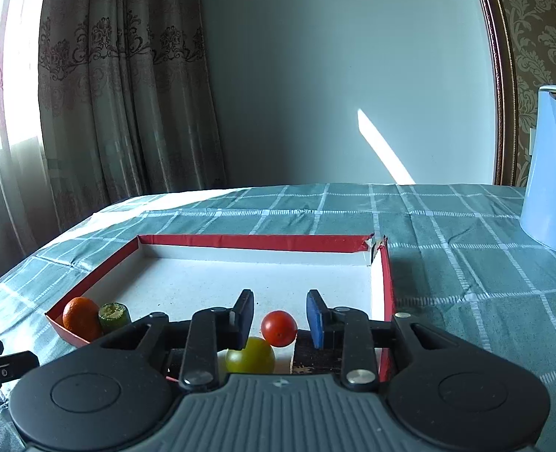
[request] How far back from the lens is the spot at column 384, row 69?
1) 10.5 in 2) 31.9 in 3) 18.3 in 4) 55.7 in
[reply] 2) 31.9 in
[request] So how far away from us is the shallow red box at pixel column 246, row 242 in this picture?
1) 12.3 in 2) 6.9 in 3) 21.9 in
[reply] 1) 12.3 in
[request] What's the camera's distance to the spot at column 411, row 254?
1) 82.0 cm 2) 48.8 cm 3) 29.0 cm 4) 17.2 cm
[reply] 3) 29.0 cm
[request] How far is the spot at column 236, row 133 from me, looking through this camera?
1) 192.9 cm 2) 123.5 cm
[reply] 2) 123.5 cm
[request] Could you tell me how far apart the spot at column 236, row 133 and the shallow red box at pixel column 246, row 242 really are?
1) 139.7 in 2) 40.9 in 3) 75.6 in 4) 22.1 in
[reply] 2) 40.9 in
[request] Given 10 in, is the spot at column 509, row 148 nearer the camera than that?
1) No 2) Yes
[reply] 1) No
